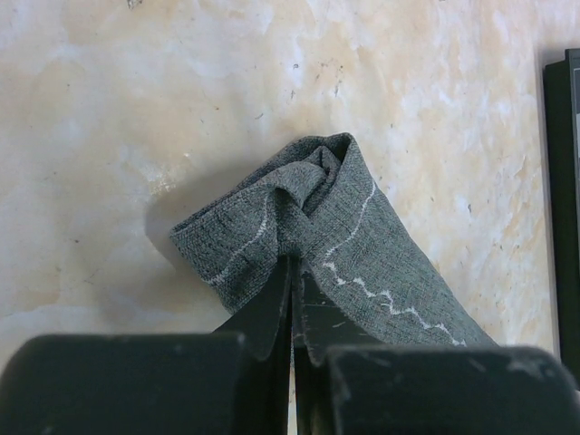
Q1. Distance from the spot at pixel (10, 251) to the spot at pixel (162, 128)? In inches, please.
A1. 2.3

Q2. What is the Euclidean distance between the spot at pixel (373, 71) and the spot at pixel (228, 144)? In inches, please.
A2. 3.6

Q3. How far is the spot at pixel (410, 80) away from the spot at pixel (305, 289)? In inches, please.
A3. 6.0

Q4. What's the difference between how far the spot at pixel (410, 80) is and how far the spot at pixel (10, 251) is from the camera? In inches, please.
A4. 4.2

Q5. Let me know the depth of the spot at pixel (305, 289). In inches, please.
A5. 4.3

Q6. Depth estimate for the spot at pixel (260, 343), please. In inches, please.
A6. 2.9

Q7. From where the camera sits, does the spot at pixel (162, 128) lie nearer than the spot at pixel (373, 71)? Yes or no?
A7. yes

